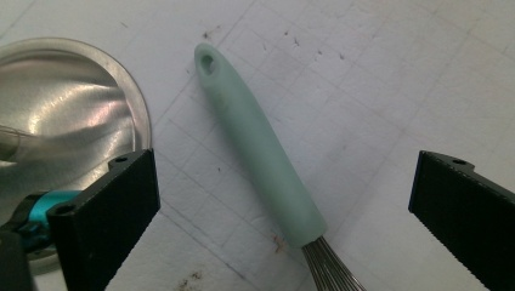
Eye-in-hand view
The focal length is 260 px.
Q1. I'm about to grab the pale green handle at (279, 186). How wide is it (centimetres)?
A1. 2.0cm.

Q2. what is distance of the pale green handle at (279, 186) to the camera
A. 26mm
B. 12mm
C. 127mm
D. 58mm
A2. C

